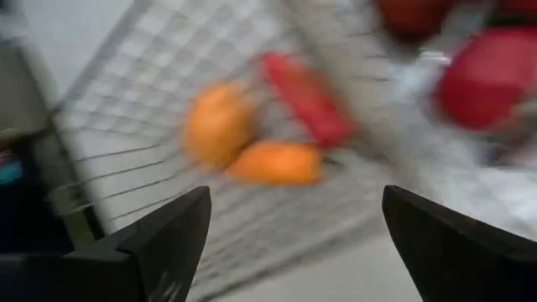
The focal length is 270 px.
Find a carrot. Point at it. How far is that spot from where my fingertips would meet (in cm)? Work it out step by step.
Where the fingertips would meet: at (298, 199), depth ≈ 10.9 cm
Carrot: at (277, 162), depth ≈ 25.5 cm
Forward = object depth - fingertip depth = 25.5 - 10.9 = 14.6 cm
Right of the fingertips ≈ -0.5 cm
Down from the fingertips ≈ -1.0 cm
Total distance = sqrt(forward^2 + right^2 + down^2) = sqrt(14.6^2 + (-0.5)^2 + (-1.0)^2) = 14.6 cm
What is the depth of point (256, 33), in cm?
31.1
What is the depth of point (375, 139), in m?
0.264
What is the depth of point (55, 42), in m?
0.486
